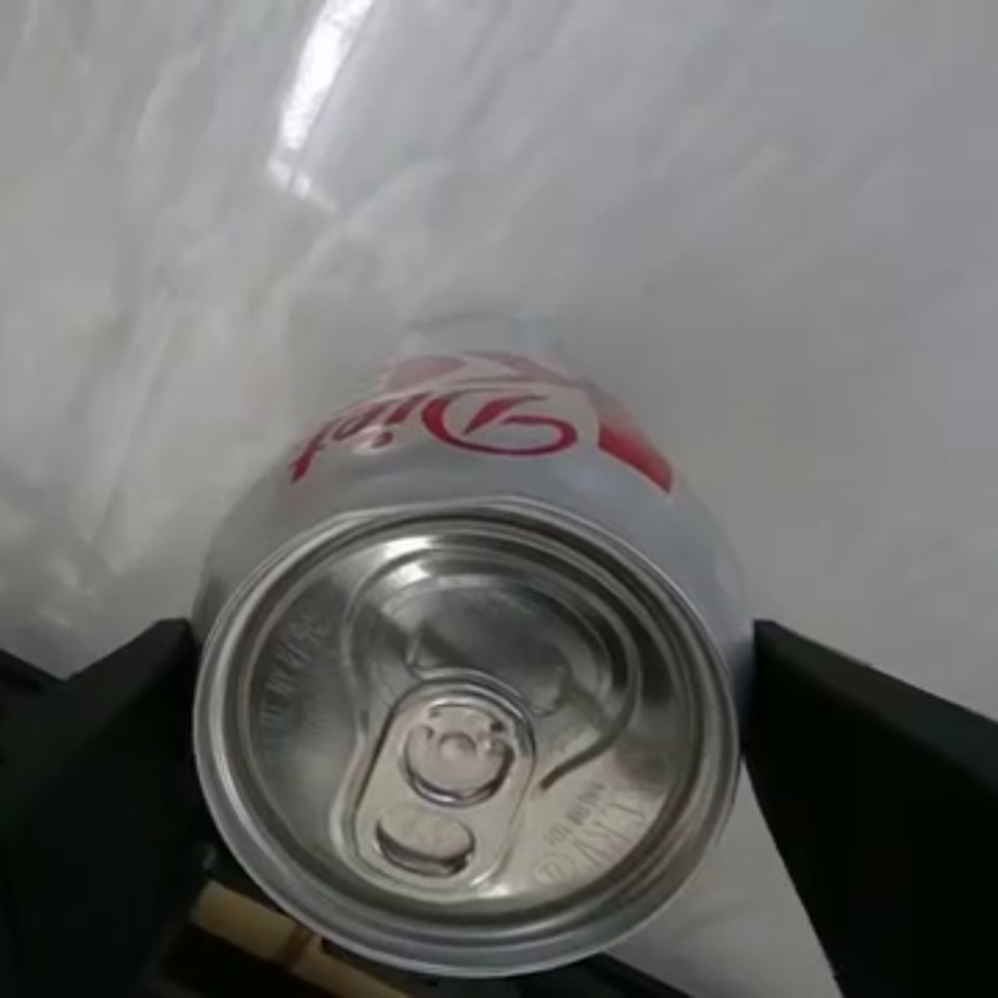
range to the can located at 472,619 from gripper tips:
2 centimeters
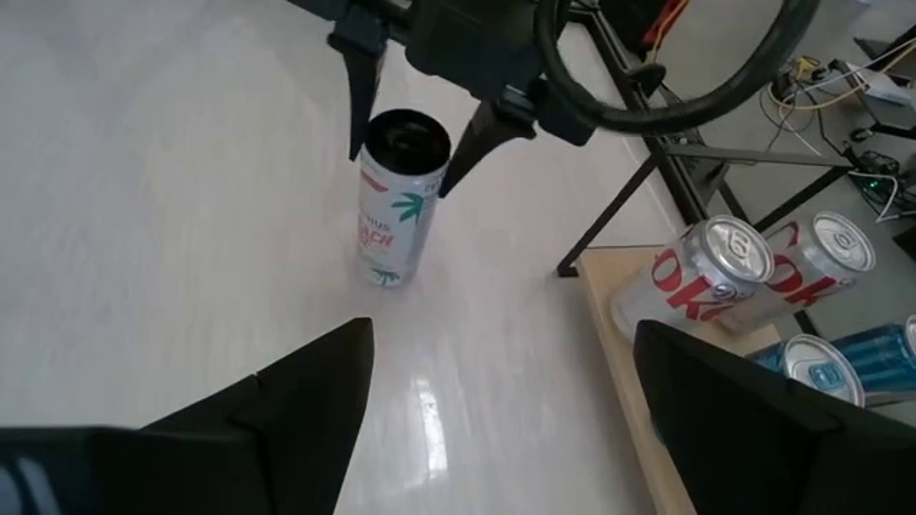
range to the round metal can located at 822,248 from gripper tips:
36 centimeters
